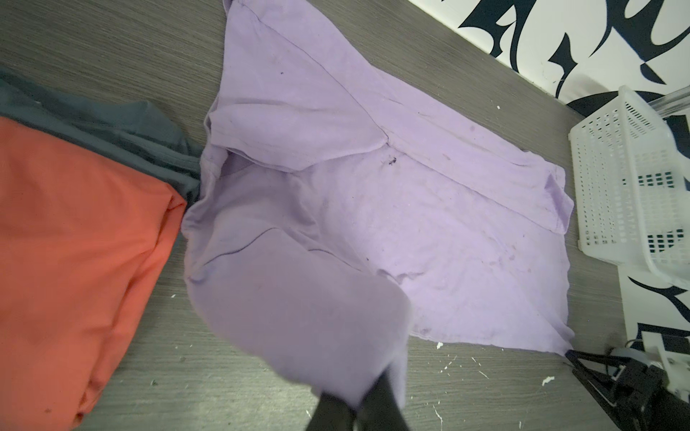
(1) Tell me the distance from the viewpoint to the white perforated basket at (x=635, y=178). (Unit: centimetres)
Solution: The white perforated basket at (x=635, y=178) sits about 42.0 centimetres away.
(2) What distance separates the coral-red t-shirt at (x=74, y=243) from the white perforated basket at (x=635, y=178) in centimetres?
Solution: Approximately 73.0 centimetres.
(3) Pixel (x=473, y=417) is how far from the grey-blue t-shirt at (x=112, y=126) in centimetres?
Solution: About 52.1 centimetres, straight-line.
